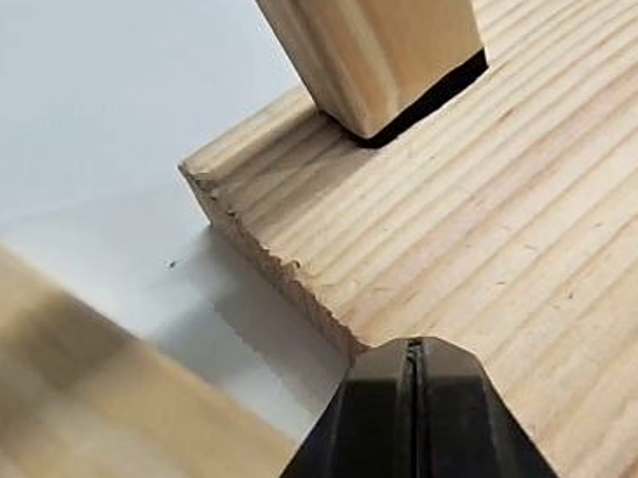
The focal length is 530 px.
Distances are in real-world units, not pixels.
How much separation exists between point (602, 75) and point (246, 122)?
9.4cm

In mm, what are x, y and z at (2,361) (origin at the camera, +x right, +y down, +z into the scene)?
(-69, 28, 127)

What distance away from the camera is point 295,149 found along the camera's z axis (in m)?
0.143

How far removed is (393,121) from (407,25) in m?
0.021

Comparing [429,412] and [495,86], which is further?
[495,86]

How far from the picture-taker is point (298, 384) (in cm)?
12.9

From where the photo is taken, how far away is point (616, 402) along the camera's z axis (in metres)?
0.087

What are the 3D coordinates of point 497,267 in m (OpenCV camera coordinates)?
(0.038, 0.006, 0.109)

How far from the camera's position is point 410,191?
127mm

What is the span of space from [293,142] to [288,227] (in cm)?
2.8

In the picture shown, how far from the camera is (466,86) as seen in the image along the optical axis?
143mm

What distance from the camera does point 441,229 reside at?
0.119 meters

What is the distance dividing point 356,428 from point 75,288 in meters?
0.114

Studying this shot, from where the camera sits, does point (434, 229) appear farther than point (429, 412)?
Yes

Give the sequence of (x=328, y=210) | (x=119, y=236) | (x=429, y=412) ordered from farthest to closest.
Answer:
(x=119, y=236) → (x=328, y=210) → (x=429, y=412)

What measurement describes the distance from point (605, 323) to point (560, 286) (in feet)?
0.038

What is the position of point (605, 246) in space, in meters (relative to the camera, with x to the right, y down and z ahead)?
(0.061, 0.001, 0.107)

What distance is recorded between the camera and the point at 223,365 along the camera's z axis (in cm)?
13.6

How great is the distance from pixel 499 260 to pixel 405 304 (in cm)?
2.3

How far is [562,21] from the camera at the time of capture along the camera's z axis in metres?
0.153

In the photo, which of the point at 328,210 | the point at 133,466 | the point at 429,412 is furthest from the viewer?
the point at 328,210

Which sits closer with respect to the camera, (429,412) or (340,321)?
(429,412)

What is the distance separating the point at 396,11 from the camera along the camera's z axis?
0.125 m
